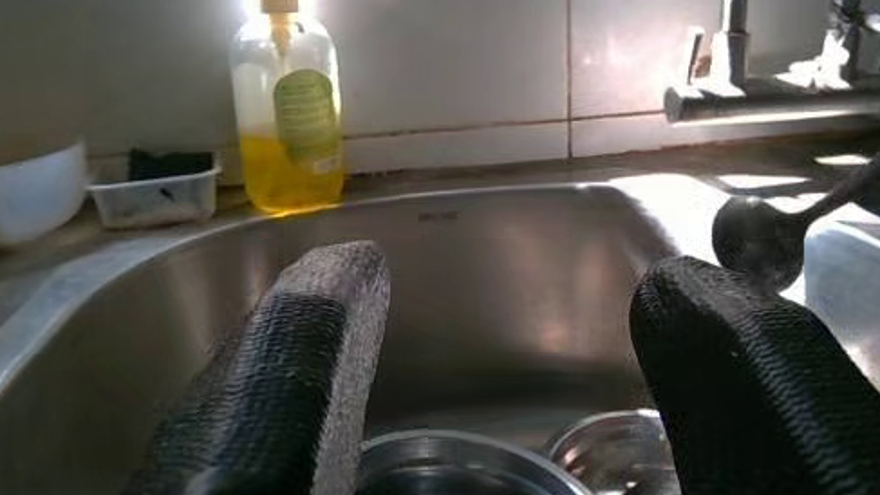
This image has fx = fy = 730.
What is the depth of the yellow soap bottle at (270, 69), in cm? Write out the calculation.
Real size ≈ 6.8 cm
Opposite edges: (233, 72), (336, 65)
Size in pixels = √((336 - 233)² + (72 - 65)²) = 103 px
Depth = focal length × real size / size in pixels = 730 × 6.8 / 103 = 48.2 cm
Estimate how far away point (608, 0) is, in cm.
56.5
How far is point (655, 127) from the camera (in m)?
0.599
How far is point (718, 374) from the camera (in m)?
0.076
